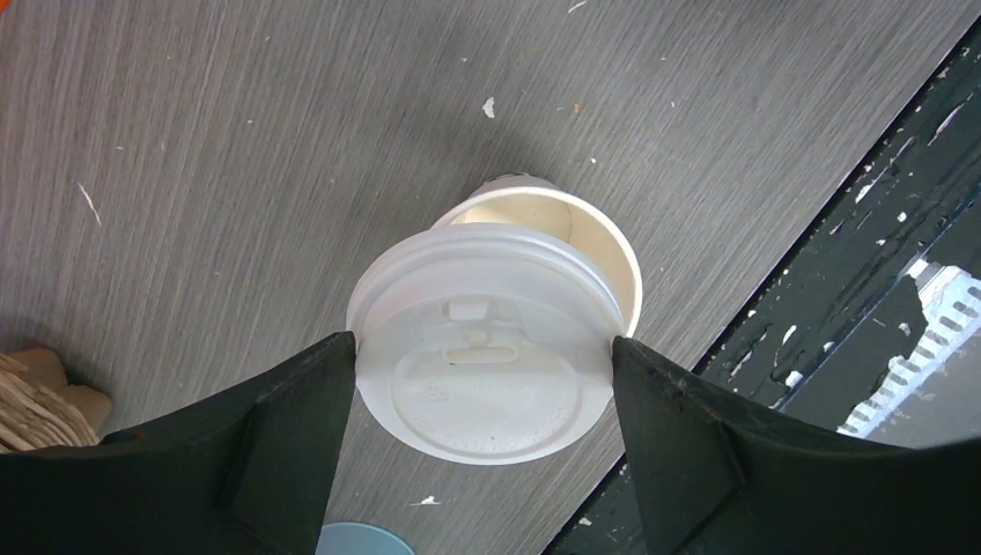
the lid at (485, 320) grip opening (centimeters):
7
